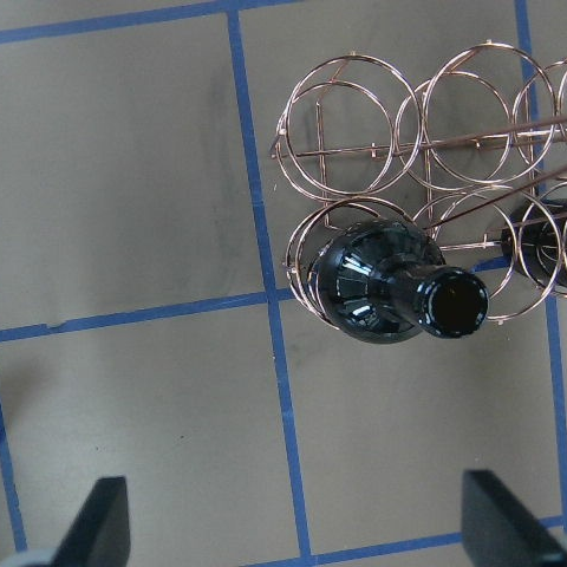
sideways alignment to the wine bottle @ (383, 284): Right 53 millimetres.
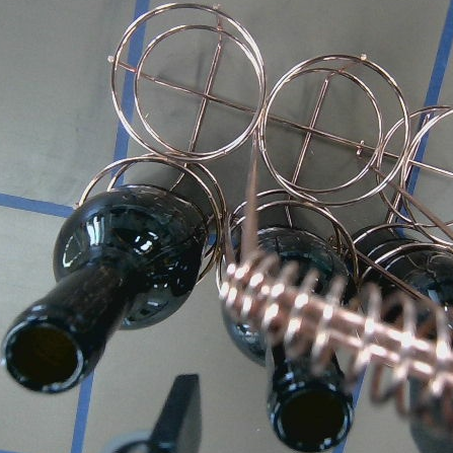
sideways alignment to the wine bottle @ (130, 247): Left 76 millimetres.
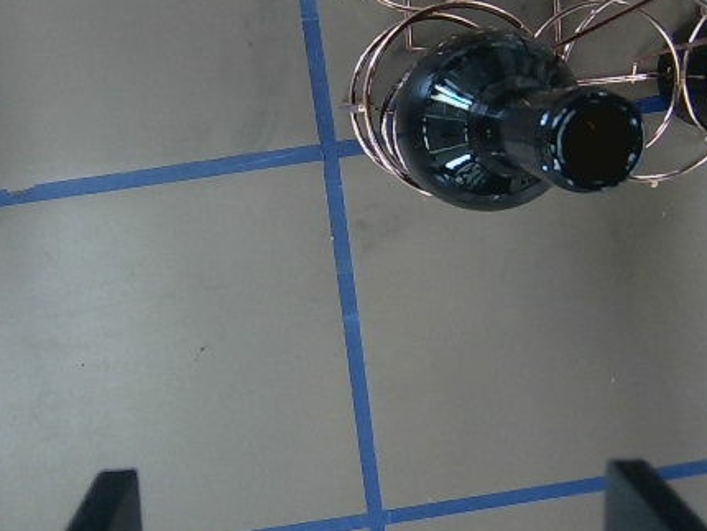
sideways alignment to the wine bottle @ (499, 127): Right 49 millimetres.
